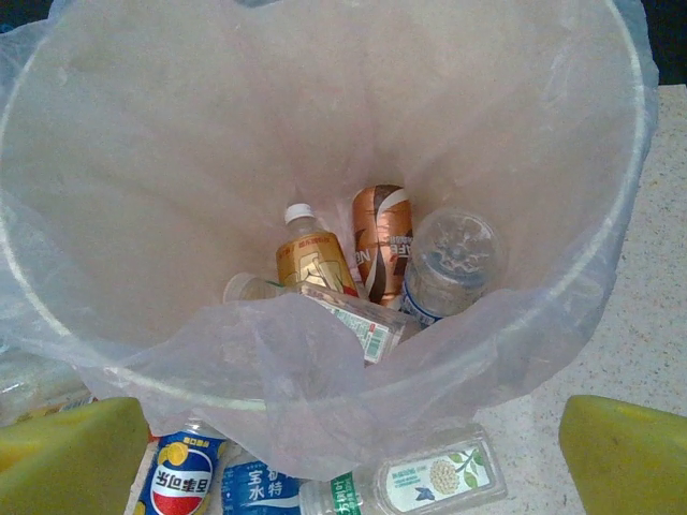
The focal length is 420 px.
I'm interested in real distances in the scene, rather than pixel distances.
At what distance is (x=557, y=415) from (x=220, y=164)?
366 millimetres

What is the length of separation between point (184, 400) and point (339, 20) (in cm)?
25.8

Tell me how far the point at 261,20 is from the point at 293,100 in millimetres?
68

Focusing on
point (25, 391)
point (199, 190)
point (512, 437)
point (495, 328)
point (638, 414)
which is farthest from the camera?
point (25, 391)

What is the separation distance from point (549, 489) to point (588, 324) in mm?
310

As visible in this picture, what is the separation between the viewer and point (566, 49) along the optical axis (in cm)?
18.7

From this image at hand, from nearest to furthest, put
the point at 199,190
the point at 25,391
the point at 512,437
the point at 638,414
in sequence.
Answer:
the point at 638,414, the point at 199,190, the point at 512,437, the point at 25,391

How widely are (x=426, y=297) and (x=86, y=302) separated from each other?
0.226 meters

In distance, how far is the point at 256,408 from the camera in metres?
0.120

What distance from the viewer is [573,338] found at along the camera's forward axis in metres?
0.125

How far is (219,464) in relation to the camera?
370 millimetres

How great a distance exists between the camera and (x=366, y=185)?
42.0cm

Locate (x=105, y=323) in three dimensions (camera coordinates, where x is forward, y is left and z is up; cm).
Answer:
(15.0, 8.6, -2.2)

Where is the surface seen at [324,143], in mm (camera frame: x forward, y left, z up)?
(377, 18, 106)

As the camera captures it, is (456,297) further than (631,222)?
No

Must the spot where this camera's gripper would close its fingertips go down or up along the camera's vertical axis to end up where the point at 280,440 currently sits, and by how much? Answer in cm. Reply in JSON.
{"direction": "down", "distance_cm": 1.9}

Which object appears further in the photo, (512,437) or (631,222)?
(631,222)

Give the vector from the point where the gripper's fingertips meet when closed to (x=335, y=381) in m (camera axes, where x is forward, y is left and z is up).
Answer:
(0.024, 0.004, 0.001)

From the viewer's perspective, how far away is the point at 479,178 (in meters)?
0.287

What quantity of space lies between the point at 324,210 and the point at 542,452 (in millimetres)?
311

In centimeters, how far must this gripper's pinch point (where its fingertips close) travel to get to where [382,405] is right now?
2.1

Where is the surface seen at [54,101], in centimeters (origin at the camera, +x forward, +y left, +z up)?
(19.6, 13.7, 7.6)

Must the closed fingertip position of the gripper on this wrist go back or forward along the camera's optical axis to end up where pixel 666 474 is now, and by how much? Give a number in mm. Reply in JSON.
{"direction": "back", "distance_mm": 29}

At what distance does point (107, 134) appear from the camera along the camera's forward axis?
8.96 inches

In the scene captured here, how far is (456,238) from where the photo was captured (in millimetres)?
290

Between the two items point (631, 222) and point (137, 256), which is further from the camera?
point (631, 222)

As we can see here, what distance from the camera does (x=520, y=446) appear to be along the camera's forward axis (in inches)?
14.68
